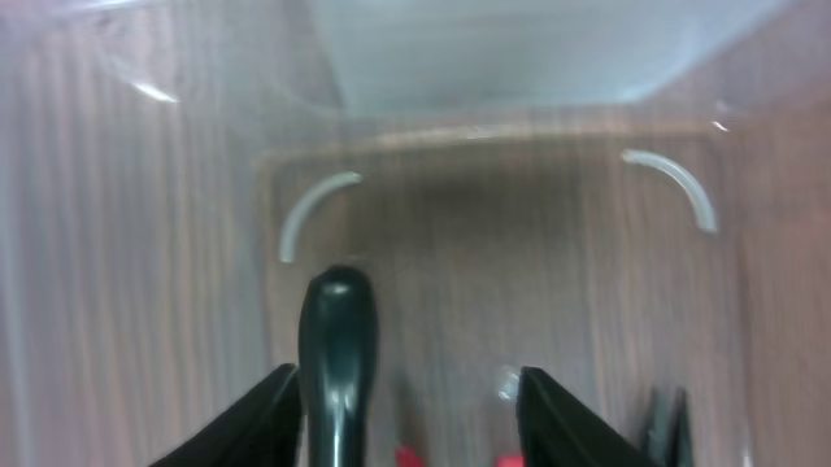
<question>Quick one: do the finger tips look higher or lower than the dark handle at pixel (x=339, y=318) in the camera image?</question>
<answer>Lower.</answer>
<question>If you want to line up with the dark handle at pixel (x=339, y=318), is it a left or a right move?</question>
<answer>Left.</answer>
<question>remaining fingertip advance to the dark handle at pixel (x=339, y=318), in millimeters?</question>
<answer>33 millimeters.</answer>
